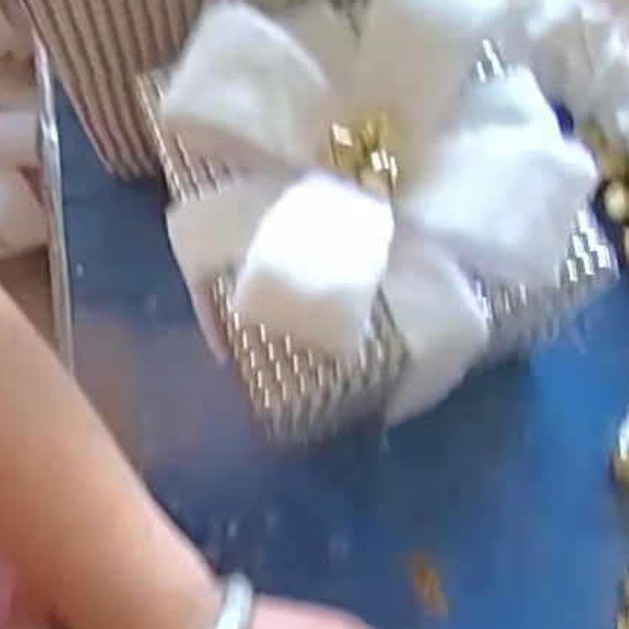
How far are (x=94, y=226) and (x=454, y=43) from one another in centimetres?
34.3

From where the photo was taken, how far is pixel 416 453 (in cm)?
66.4

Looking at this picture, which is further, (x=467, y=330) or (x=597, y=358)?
(x=597, y=358)

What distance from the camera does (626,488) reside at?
65.1 cm

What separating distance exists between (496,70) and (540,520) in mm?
323

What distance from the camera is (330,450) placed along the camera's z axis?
0.658m

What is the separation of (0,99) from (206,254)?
3.119ft

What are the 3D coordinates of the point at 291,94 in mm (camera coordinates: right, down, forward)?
(-12, -114, 456)

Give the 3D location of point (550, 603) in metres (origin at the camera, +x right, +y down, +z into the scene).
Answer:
(0.163, 0.197, 0.637)

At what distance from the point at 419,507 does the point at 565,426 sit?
4.79 inches

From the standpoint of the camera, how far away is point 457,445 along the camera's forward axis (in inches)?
26.23

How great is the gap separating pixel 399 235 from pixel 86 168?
0.350 meters

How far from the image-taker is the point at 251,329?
459 mm

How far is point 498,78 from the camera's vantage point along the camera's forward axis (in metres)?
0.508

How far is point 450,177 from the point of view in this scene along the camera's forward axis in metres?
0.455

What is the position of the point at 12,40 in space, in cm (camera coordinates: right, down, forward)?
(-43.8, -39.8, 127.3)

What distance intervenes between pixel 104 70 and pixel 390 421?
317 mm

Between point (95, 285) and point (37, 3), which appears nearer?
point (37, 3)

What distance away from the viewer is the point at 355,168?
46.6 centimetres

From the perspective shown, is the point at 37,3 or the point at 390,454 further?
the point at 390,454

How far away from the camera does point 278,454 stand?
0.654 m
